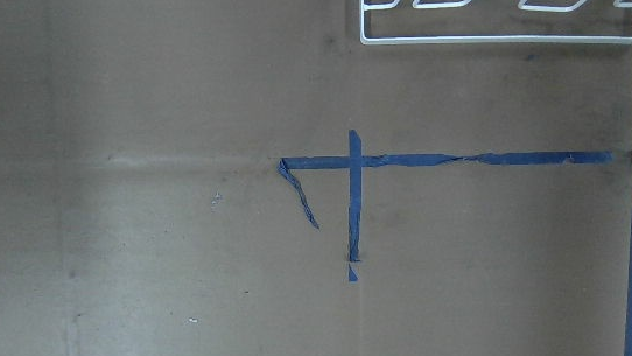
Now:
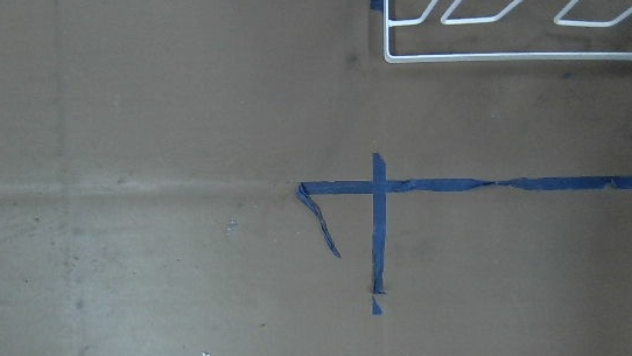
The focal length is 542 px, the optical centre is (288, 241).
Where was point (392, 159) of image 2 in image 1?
[367, 136]
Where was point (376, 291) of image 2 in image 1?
[351, 259]
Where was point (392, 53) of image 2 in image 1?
[367, 35]
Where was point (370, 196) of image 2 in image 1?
[346, 171]
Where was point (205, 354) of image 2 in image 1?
[193, 320]
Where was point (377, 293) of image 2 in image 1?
[353, 261]
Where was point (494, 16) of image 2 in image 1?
[463, 1]
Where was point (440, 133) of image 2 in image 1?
[412, 111]
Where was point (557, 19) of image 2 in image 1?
[521, 4]
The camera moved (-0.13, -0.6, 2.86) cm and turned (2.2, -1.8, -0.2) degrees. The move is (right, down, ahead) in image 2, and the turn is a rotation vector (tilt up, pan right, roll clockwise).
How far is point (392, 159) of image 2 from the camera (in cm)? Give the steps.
In image 1: (367, 136)
Lens distortion: small
Corrected for the turn = (367, 136) rotated by (-2.2, 1.8, 0.2) degrees = (384, 157)
Shift in x = 384 − 392 = -8 px, too small to triangulate
Depth by eye ≈ 42.7 cm
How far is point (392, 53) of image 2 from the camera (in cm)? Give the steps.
In image 1: (367, 35)
Lens distortion: small
Corrected for the turn = (367, 35) rotated by (-2.2, 1.8, 0.2) degrees = (384, 58)
Shift in x = 384 − 392 = -8 px, too small to triangulate
Depth by eye ≈ 42.0 cm
